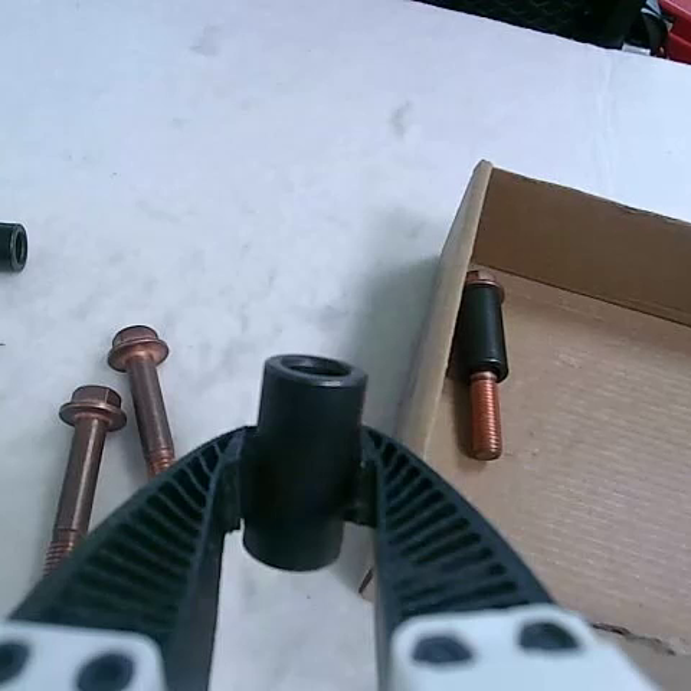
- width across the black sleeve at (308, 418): 23 millimetres
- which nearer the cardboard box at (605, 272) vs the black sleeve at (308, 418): the black sleeve
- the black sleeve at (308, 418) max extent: 42 millimetres
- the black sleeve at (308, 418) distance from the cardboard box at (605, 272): 188 millimetres
